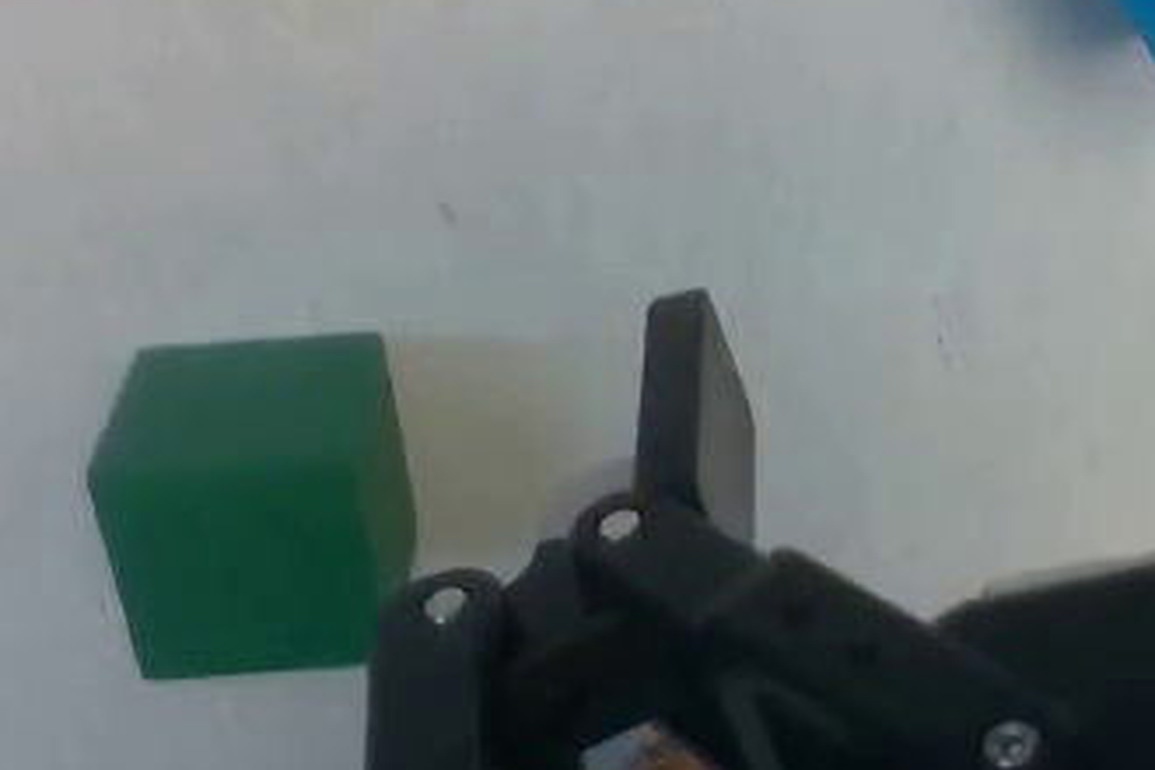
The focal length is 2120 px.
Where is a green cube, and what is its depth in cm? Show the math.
Location: (246, 474)
Endpoints: (240, 345), (264, 670)
Size in pixels = √((264 − 240)² + (670 − 345)²) = 326 px
Actual size ≈ 6.7 cm
Distance = focal length × actual size ÷ size in pixels = 2120 × 6.7 ÷ 326 = 43.6 cm
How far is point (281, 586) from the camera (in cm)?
41.1
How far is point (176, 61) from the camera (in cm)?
40.7
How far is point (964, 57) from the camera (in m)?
0.413
